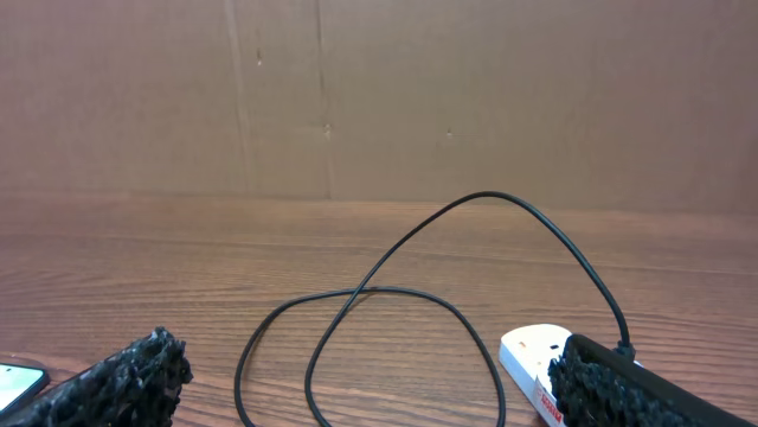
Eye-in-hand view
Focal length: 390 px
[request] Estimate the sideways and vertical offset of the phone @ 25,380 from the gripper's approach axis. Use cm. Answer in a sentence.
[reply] The alignment correction needed for the phone @ 25,380 in the end effector's frame is 28.7 cm left and 18.3 cm down.
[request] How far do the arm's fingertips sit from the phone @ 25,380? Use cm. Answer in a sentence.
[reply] The gap between the jaw tips and the phone @ 25,380 is about 37.3 cm.
